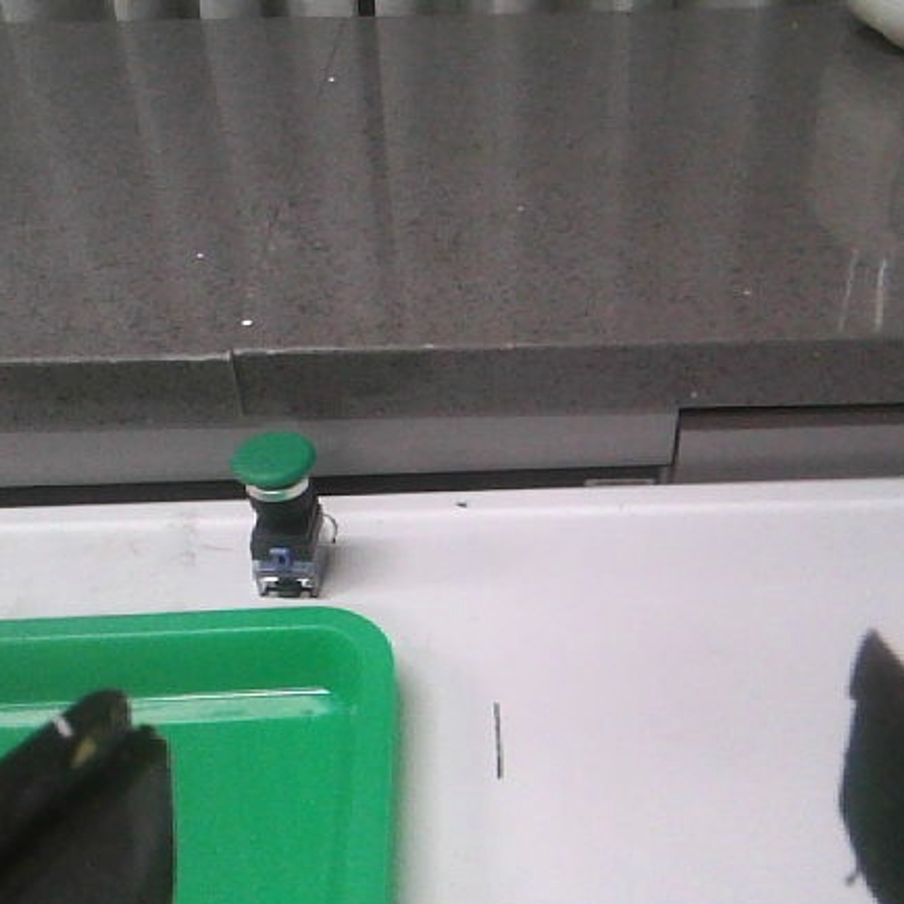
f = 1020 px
- my fingertips and the green tray at (271, 702), less than 0.88 m apart?
A: No B: Yes
- B
